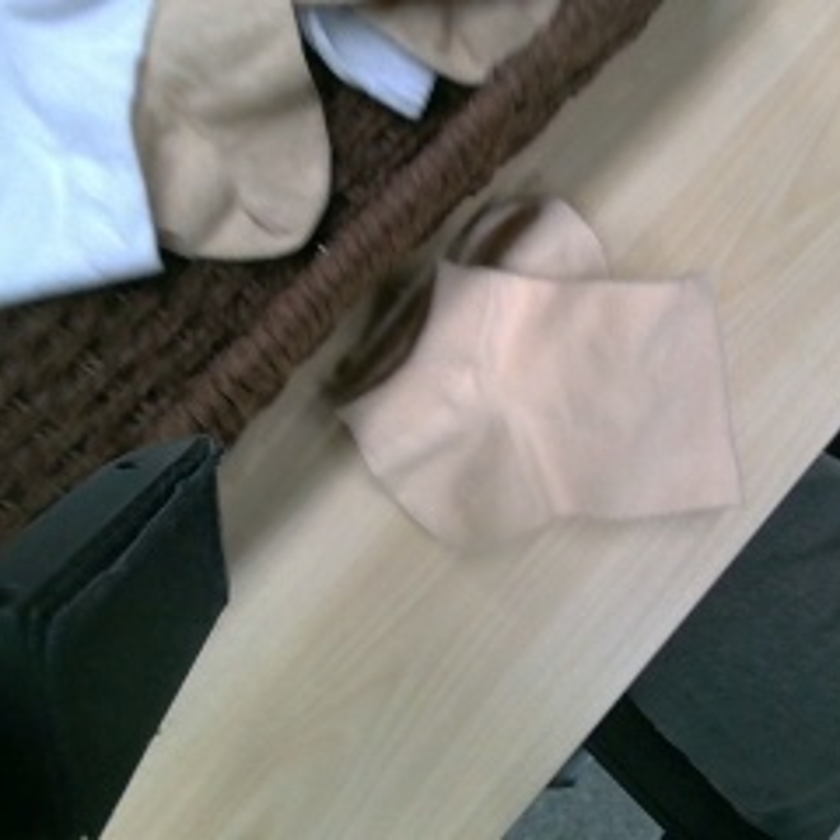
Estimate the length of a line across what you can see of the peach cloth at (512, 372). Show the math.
Physical span ~ 11.8 cm
Edge pixels: (363, 396), (719, 340)
Span in the image = sqrt((719 - 363)**2 + (396 - 340)**2) = 360 px
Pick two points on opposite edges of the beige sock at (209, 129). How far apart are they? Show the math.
Physical span ~ 5.6 cm
Edge pixels: (138, 129), (323, 129)
Span in the image = 323 - 138 = 185 px
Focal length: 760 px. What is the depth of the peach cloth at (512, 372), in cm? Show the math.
Depth = focal length * physical span / span in the image = 760 * 11.8 / 360 = 24.9 cm
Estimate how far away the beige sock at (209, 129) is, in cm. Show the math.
Depth = focal length * physical span / span in the image = 760 * 5.6 / 185 = 23.0 cm
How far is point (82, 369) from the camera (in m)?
0.245
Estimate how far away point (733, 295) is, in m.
0.285
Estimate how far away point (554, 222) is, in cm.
26.7
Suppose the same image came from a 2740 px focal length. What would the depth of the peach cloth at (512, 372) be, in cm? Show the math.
Depth = focal length * physical span / span in the image = 2740 * 11.8 / 360 = 89.8 cm
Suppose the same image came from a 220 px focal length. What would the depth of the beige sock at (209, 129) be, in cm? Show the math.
Depth = focal length * physical span / span in the image = 220 * 5.6 / 185 = 6.7 cm
